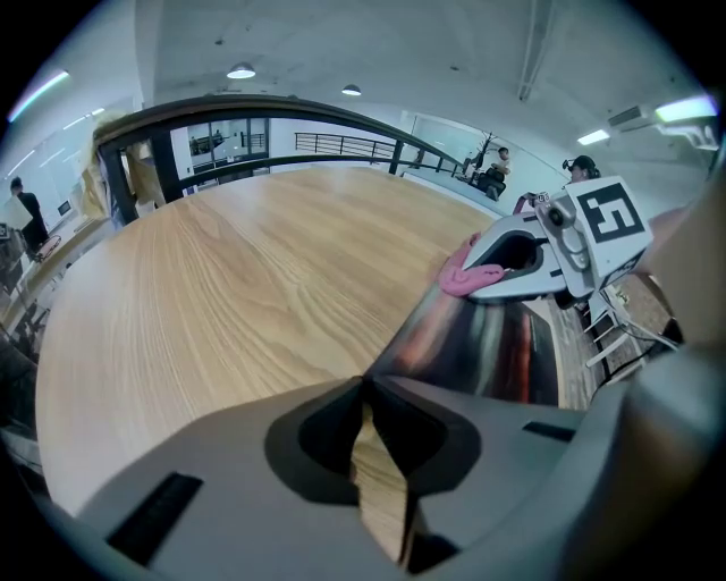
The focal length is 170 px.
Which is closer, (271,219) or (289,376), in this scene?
(289,376)

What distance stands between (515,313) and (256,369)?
0.29 meters

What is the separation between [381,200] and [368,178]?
0.807 ft

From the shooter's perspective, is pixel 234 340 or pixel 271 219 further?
pixel 271 219

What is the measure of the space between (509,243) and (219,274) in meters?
0.31

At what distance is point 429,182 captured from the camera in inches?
40.86

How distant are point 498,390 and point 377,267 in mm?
174

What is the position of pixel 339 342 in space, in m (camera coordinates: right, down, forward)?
(-0.018, 0.039, 0.127)

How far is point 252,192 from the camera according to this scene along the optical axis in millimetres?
316

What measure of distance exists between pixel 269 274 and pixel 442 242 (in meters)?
0.28

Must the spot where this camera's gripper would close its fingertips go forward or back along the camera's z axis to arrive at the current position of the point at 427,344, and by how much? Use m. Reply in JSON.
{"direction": "forward", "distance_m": 0.026}

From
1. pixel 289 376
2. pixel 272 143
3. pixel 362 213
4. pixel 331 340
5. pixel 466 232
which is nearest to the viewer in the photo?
pixel 289 376

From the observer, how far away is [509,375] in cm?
12.3

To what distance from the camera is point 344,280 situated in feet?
0.57

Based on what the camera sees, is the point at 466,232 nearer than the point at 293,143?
Yes

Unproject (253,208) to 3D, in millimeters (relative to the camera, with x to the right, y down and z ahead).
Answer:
(-196, -150, 258)

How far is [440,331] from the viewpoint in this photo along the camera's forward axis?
0.15 metres

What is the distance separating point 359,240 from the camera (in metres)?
0.23

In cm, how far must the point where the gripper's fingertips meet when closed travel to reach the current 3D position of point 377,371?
1.3

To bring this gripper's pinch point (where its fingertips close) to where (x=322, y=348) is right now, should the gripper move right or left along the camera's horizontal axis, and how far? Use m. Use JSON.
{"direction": "left", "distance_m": 0.038}

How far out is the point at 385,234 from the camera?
0.26 meters

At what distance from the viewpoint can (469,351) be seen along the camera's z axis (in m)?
0.14

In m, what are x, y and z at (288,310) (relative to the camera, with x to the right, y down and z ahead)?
(-0.063, 0.016, 0.138)

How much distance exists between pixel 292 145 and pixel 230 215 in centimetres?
739.8

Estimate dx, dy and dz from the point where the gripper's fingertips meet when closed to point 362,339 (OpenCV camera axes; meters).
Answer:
(-0.008, -0.015, 0.022)

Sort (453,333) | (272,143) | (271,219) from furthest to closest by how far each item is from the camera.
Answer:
(272,143)
(271,219)
(453,333)

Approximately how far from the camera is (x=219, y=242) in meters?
0.18
